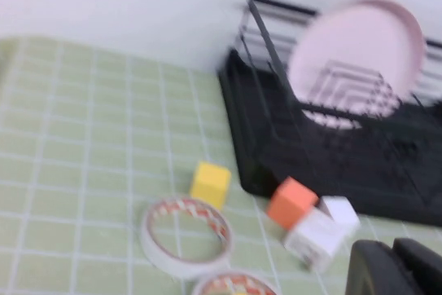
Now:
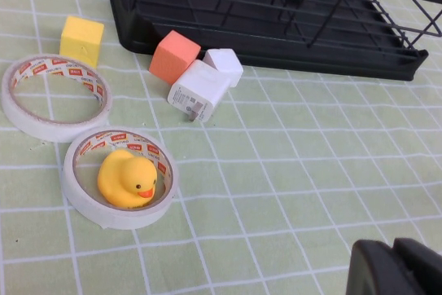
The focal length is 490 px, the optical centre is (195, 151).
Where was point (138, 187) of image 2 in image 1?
out of view
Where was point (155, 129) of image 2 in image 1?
[273, 276]
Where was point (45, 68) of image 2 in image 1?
[177, 207]
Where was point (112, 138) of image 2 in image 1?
[233, 280]
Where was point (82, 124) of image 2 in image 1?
[206, 263]
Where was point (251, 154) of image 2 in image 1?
out of view
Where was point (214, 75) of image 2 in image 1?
[331, 225]
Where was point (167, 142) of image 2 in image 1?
[284, 290]
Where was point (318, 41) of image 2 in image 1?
[434, 196]
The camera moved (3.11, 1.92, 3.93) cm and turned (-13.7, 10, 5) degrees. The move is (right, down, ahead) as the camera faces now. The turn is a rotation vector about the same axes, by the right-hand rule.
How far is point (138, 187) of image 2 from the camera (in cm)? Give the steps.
Match in image 1: out of view, so can't triangulate
Estimated depth ≈ 37.0 cm
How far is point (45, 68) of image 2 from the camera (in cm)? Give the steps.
Match in image 1: (177, 207)
Lens distortion: small
Without the rotation = (177, 207) rotated by (13.7, -10, -5) degrees = (89, 94)
Shift in x = 89 − 45 = 44 px
Pixels from centre = 89 − 195 = -106 px
Depth = (focal length × move right − pixels from centre × move ahead) / shift = (490 × 3.11 − (-106) × 3.93) / 44 = (1523.9 − (-416.58)) / 44 = 1940.48 / 44 = 44.1 cm
